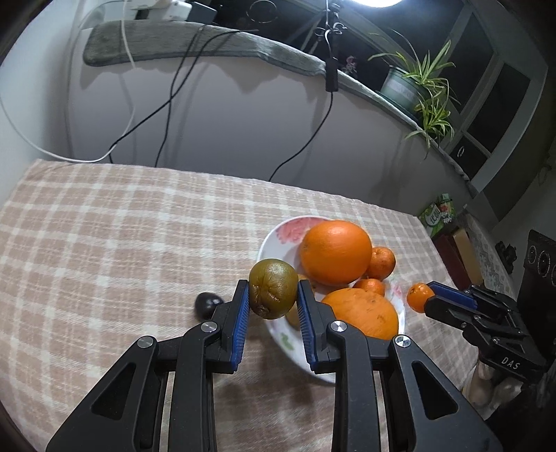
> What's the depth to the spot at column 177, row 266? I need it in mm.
Measured from the camera, the spot at column 177, row 266 is 176 millimetres away.
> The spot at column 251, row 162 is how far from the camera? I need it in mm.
The depth at the spot at column 251, row 162 is 444 millimetres.
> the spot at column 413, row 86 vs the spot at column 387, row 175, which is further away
As for the spot at column 413, row 86 and the spot at column 387, row 175, the farther away is the spot at column 387, row 175.
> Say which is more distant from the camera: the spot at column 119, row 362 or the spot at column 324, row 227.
Ranking the spot at column 119, row 362 and the spot at column 324, row 227 by depth, the farther comes out as the spot at column 324, row 227.
